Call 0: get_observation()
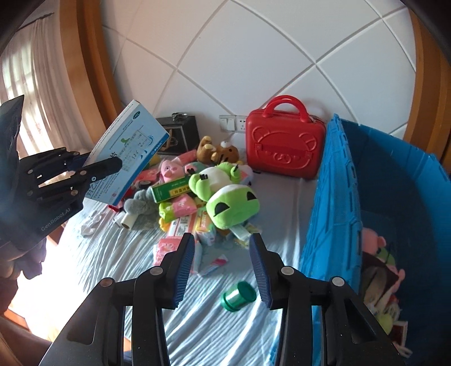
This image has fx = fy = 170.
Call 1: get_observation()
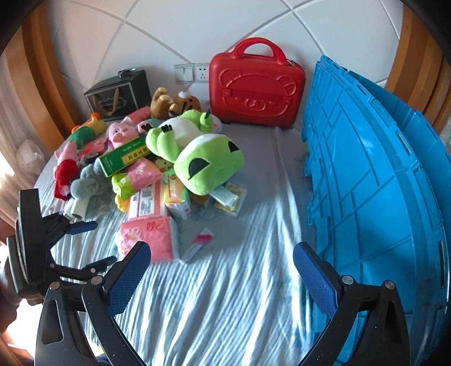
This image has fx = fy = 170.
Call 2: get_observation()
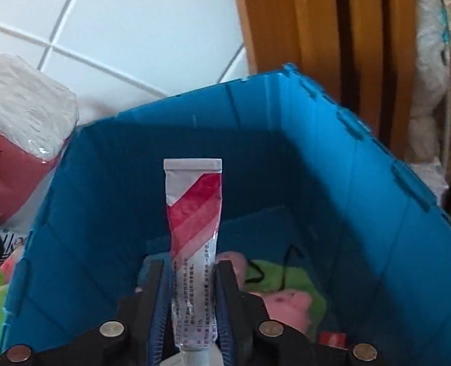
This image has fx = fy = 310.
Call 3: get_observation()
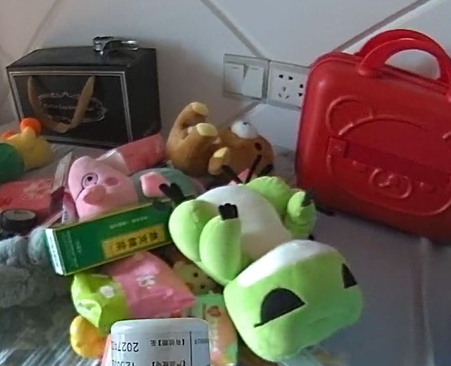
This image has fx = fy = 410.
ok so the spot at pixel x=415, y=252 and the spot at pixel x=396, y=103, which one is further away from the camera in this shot the spot at pixel x=415, y=252
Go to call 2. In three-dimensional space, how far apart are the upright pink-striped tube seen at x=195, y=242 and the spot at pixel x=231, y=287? 1.0 inches
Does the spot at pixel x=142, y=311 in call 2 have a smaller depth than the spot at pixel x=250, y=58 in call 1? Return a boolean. true
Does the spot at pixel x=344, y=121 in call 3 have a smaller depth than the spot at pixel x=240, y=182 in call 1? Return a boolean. false
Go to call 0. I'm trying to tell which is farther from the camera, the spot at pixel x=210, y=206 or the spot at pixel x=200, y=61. the spot at pixel x=200, y=61
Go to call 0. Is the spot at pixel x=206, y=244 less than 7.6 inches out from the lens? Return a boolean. false
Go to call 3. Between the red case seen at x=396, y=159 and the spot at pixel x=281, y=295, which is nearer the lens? the spot at pixel x=281, y=295
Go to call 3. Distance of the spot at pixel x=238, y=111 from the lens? 27.0 inches
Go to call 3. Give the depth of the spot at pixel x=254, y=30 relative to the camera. 23.9 inches
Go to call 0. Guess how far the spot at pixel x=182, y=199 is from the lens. 18.6 inches
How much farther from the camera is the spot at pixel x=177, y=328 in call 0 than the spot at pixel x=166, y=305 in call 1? 1.7 inches
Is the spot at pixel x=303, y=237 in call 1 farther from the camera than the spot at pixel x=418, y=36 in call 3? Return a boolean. false
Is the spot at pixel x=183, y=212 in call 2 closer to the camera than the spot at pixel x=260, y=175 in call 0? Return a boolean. true
